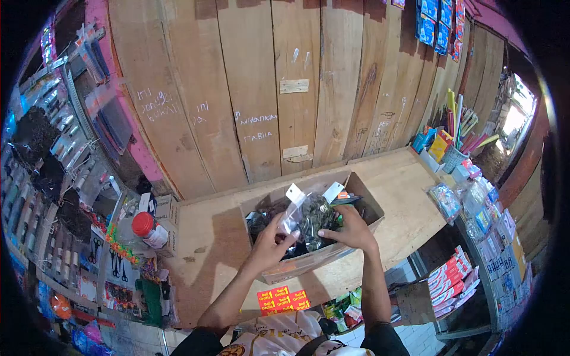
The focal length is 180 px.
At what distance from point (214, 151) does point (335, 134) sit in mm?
589

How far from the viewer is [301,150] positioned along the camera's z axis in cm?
89.7

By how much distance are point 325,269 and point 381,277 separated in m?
0.317

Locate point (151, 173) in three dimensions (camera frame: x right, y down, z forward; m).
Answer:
(-0.566, -0.021, 0.678)

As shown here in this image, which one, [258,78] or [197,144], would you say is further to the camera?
[197,144]

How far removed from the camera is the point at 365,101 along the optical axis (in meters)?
0.762

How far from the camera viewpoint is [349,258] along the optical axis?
642 millimetres

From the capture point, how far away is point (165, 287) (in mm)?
539

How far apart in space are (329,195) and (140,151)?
0.754 metres

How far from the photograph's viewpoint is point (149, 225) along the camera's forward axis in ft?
1.679

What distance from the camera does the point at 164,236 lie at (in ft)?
1.897

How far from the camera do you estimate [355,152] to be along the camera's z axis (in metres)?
1.000

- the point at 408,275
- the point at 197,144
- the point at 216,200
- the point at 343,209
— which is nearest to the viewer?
the point at 343,209

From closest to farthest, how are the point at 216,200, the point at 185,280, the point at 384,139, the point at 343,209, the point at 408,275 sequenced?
the point at 343,209
the point at 185,280
the point at 216,200
the point at 384,139
the point at 408,275

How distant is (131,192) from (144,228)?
0.397 meters

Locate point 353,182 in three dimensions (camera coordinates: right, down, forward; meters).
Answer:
(0.258, 0.017, 0.585)

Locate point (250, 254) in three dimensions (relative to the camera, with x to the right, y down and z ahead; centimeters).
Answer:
(-5.7, 16.3, 35.7)

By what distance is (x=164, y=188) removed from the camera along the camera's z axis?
0.762m

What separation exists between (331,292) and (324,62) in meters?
0.881

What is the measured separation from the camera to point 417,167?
0.934 m

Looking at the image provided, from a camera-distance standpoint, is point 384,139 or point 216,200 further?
point 384,139

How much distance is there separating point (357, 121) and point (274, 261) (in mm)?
798

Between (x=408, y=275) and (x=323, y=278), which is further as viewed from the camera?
(x=408, y=275)
